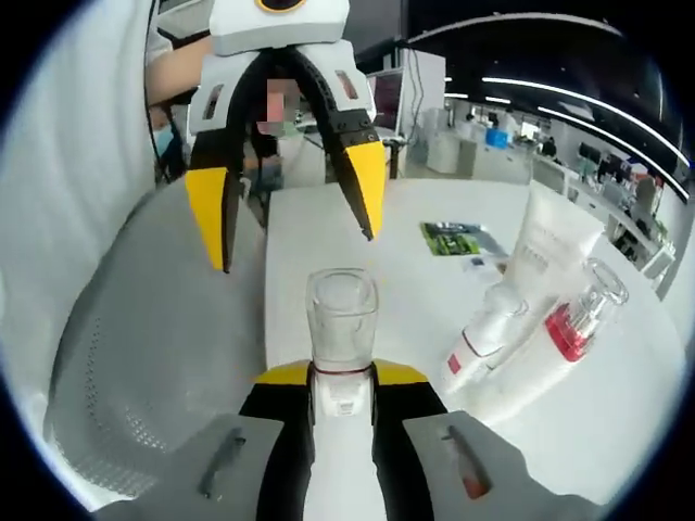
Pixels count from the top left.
> Is the green printed packet at column 454, row 238 or the tube at column 521, row 293 the nearer one?
[A] the green printed packet
[B] the tube
[B]
> distance from camera to point column 407, row 347?
[A] 22.5cm
[B] 10.5cm
[A]
> Can you tell me which is farther away, point column 282, row 307 or point column 485, row 194?
[A] point column 282, row 307
[B] point column 485, row 194
[B]
> How distant is the green printed packet at column 454, row 238 from the tube at column 521, row 293?
[A] 99.6cm
[B] 54.2cm
[C] 29.5cm
[D] 16.1cm
[C]
> Need depth of point column 455, row 89 from the camera.
[A] 246.1cm
[B] 364.3cm
[B]
